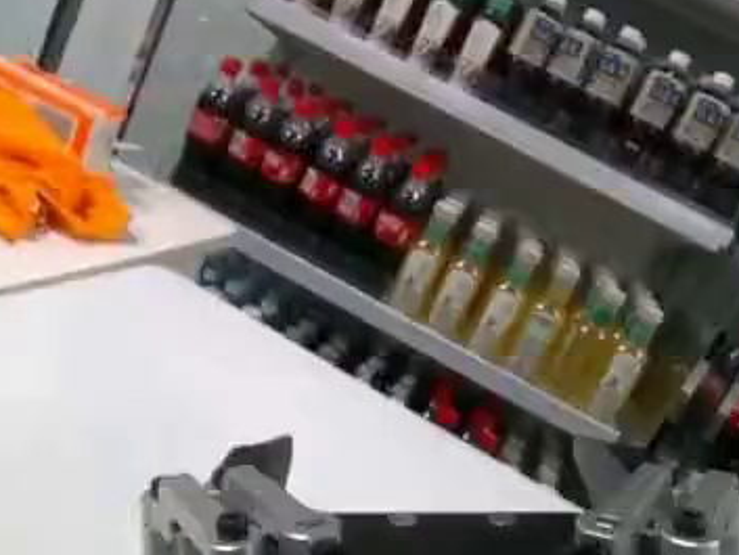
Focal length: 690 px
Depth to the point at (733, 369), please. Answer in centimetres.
94.6 cm
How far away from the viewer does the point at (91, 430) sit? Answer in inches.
15.9 in
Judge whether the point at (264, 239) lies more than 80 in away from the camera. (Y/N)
N
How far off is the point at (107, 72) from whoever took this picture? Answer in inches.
72.0 in
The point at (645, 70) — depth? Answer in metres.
1.079 m
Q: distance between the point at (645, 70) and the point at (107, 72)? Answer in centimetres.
136.5 cm
